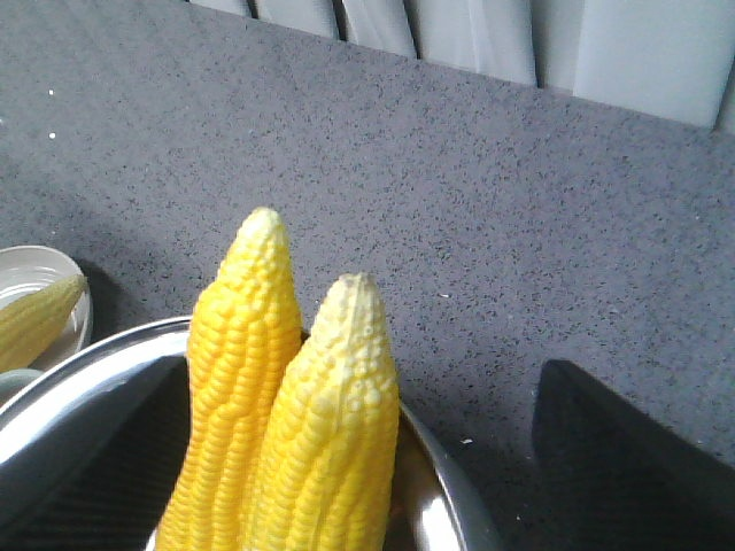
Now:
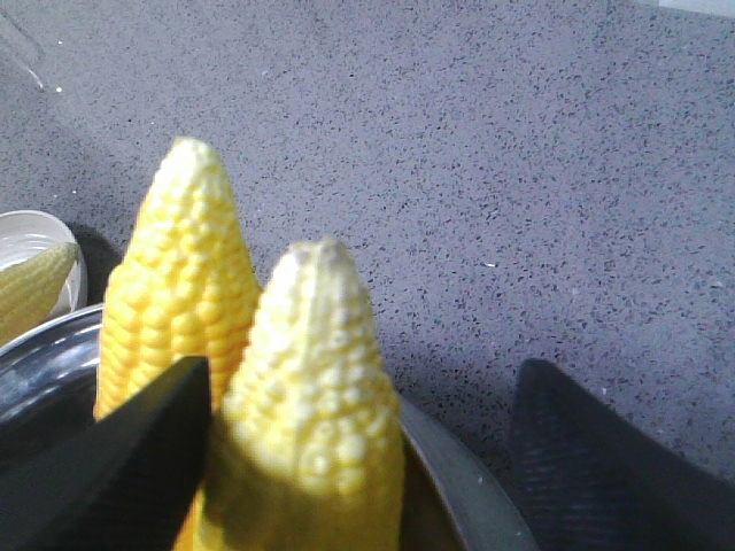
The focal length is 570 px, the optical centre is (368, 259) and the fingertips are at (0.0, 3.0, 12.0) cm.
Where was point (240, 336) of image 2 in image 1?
[289, 337]
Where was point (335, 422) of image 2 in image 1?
[363, 381]
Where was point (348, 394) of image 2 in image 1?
[372, 364]
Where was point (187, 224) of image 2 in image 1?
[262, 262]
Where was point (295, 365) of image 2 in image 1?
[342, 346]
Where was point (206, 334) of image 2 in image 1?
[269, 335]
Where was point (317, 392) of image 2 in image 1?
[354, 362]
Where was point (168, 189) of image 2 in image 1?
[251, 240]
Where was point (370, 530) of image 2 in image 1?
[380, 451]
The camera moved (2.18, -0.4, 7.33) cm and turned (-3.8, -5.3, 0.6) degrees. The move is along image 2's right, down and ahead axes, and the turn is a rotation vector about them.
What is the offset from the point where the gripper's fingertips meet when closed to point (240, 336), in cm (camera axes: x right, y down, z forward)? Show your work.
Match in image 1: (289, 337)
Lens distortion: small
With the camera's turn undone = (289, 337) rotated by (3.8, 5.3, -0.6) degrees = (343, 299)
Shift in x = 343 - 240 = 103 px
Pixels from centre = 343 - 368 = -25 px
Depth = (focal length × move right - pixels from centre × move ahead) / shift = (570 × 2.18 - (-25) × 7.33) / 103 = (1242.6 - (-183.25)) / 103 = 1425.85 / 103 = 13.8 cm
Right of the camera = (x - centre x) × depth / focal length = (240 - 368) × 13.8 / 570 = -3.1 cm
Down from the camera = (y - centre y) × depth / focal length = (336 - 259) × 13.8 / 570 = 1.9 cm
From the fingertips = (right, down, depth) - fingertips = (-3.1, 1.9, 13.8) - (0.0, 3.0, 12.0) = (-3.1, -1.1, 1.8) cm
Is that point where the fingertips would close? no
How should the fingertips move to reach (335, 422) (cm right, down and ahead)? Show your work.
Match in image 1: (363, 381)
Lens distortion: small
With the camera's turn undone = (363, 381) rotated by (3.8, 5.3, -0.6) degrees = (417, 342)
Shift in x = 417 - 335 = 82 px
Pixels from centre = 417 - 368 = 49 px
Depth = (focal length × move right - pixels from centre × move ahead) / shift = (570 × 2.18 - 49 × 7.33) / 82 = (1242.6 - 359.17) / 82 = 883.43 / 82 = 10.8 cm
Right of the camera = (x - centre x) × depth / focal length = (335 - 368) × 10.8 / 570 = -0.6 cm
Down from the camera = (y - centre y) × depth / focal length = (422 - 259) × 10.8 / 570 = 3.1 cm
From the fingertips = (right, down, depth) - fingertips = (-0.6, 3.1, 10.8) - (0.0, 3.0, 12.0) = (-0.6, 0.1, -1.2) cm
Is that point where the fingertips would close? yes
